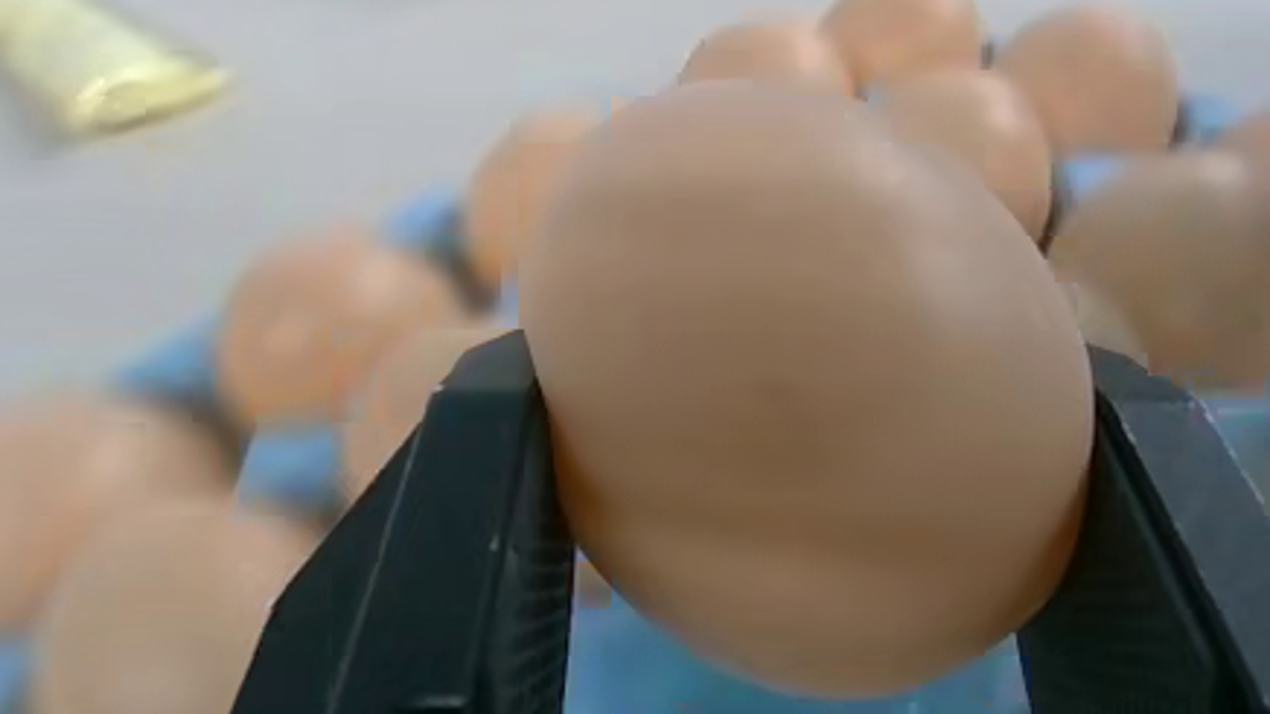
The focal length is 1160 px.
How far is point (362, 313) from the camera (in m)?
0.18
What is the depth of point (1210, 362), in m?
0.17
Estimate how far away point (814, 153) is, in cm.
7.9
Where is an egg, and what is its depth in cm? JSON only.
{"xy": [805, 342], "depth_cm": 7.4}
